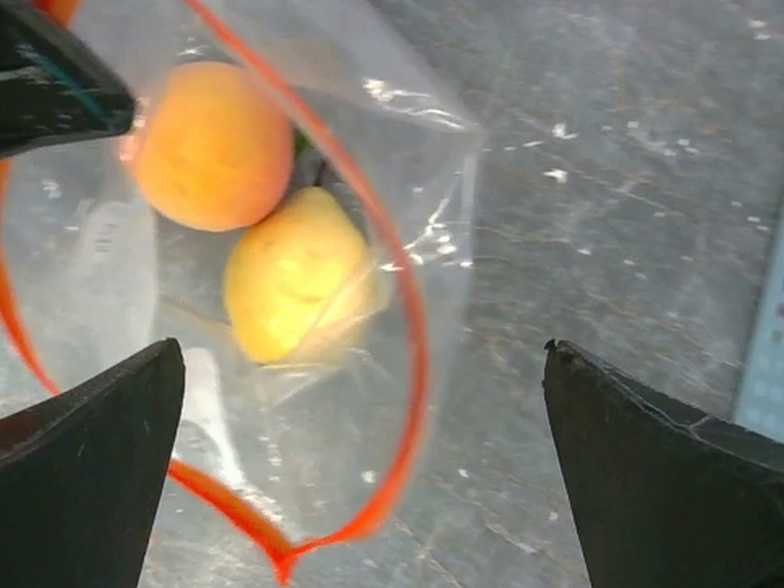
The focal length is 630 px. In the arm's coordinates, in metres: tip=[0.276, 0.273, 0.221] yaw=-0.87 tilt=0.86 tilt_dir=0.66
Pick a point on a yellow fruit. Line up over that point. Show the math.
Yellow fruit: pixel (298, 268)
Spot straight below the gripper: (350, 304)
Error right in the image ≈ -0.023 m
Error up in the image ≈ 0.018 m
Image right, in the arm's axes = (cos(yaw), sin(yaw)) = (cos(-0.87), sin(-0.87)) = (0.645, -0.764)
Image up, in the arm's axes = (-sin(yaw), cos(yaw)) = (0.764, 0.645)
Move = error right × image right + error up × image up = -0.023 × (0.645, -0.764) + 0.018 × (0.764, 0.645) = (-0.001, 0.029) m
Goal = tip + move = (0.276, 0.273) + (-0.001, 0.029) = (0.275, 0.302) m
Length of the move = √((-0.001)² + 0.029²) = 0.029 m
Lined up already (within 0.02 m)? 0.029 ≥ 0.02, so no
